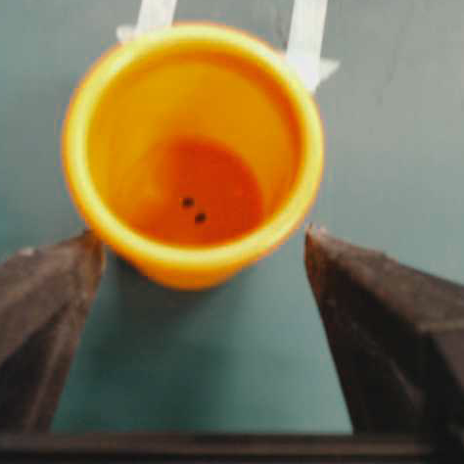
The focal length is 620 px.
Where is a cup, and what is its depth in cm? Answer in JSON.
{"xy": [194, 135], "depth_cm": 19.0}
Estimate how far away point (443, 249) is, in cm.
20.0
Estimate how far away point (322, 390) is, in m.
0.185
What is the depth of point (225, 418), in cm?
18.2
